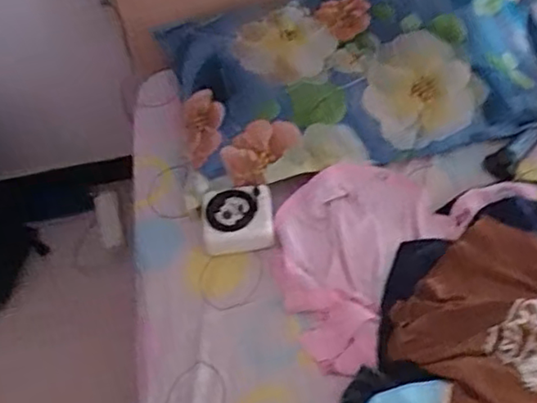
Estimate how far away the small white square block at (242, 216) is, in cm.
109.1
